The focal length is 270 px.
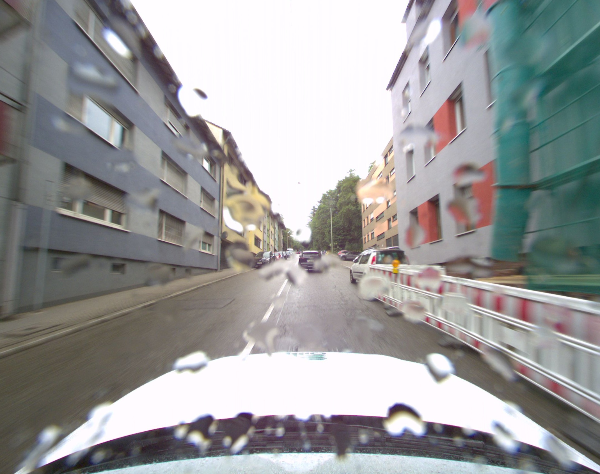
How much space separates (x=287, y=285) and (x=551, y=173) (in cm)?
940

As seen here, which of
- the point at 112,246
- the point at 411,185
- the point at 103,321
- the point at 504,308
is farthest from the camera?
the point at 411,185

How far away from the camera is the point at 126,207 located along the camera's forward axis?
34.4 feet

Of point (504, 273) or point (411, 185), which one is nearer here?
point (504, 273)

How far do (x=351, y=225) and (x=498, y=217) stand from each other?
54.0 meters

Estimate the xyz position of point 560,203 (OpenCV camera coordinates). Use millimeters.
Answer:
(5304, -659, 5567)

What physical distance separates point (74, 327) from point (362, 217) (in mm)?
45287

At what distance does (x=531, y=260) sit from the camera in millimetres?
5322

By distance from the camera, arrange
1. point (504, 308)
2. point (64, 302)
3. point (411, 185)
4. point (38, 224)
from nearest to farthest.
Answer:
1. point (504, 308)
2. point (38, 224)
3. point (64, 302)
4. point (411, 185)

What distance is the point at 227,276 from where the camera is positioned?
659 inches

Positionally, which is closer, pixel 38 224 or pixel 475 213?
pixel 38 224

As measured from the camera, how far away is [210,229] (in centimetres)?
1949

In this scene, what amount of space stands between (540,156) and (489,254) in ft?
6.66

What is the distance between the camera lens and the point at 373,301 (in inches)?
296

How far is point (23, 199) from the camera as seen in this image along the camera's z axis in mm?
6371

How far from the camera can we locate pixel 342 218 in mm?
54638

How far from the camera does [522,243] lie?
18.4 ft

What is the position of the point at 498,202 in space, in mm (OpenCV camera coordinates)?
(3965, -672, 5456)

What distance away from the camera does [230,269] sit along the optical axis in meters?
23.9

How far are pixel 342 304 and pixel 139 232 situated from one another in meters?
8.63

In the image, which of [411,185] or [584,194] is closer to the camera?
[584,194]

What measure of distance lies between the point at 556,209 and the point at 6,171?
466 inches

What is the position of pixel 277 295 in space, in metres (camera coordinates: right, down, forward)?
(-0.79, 2.01, 9.29)
